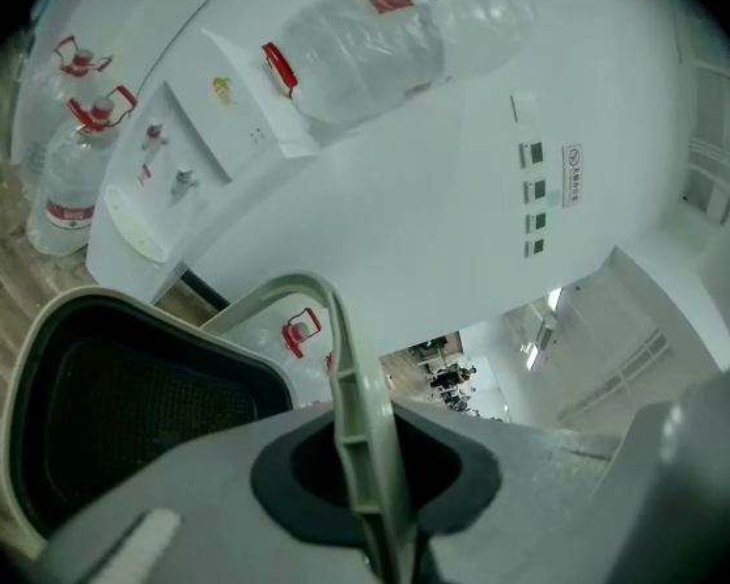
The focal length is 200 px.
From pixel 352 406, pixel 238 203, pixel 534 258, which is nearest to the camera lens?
pixel 352 406

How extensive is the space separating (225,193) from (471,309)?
1.031 meters

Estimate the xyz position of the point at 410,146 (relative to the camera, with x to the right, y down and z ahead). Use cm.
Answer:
(12.3, -40.5, 47.3)

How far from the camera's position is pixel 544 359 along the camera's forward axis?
355.6 centimetres

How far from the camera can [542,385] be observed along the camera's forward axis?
355.9 cm

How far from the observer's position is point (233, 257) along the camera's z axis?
65.4cm

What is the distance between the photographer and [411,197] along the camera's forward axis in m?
0.569

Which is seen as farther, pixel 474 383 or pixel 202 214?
pixel 474 383

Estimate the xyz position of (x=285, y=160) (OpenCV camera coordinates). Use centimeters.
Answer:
(-11.7, -19.7, 25.4)

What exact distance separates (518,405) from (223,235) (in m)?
6.079

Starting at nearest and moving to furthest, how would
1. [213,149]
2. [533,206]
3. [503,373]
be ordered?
[213,149]
[533,206]
[503,373]

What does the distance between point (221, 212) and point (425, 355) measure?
4.532 m

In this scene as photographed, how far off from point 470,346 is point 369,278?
4.568 meters

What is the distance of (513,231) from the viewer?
0.646 meters

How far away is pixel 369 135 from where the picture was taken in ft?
1.486

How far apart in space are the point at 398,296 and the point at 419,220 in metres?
0.333

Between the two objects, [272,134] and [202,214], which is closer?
[272,134]

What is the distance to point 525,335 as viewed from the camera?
3876mm

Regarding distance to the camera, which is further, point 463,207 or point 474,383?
point 474,383

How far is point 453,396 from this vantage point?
166.23 inches

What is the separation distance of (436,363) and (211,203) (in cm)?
481.2

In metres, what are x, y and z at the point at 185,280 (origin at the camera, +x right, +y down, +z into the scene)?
(-0.778, -0.056, 0.684)

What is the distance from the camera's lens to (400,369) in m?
3.601
